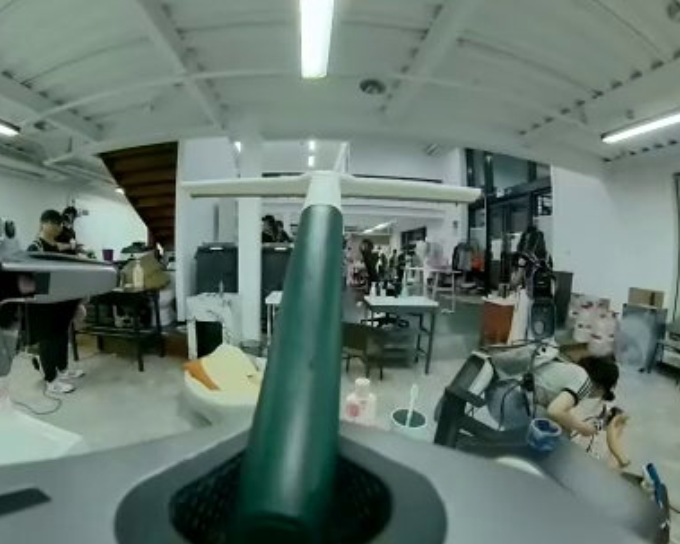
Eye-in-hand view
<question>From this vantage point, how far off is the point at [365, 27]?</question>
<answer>1.648 m</answer>
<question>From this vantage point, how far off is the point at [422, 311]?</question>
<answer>2.812 m</answer>
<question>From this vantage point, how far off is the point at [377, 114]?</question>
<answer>2.960 m</answer>
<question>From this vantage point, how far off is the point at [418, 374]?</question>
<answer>2.871 m</answer>
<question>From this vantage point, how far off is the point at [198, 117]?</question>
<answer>2.588 m</answer>
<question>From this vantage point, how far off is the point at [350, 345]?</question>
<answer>2.463 m</answer>
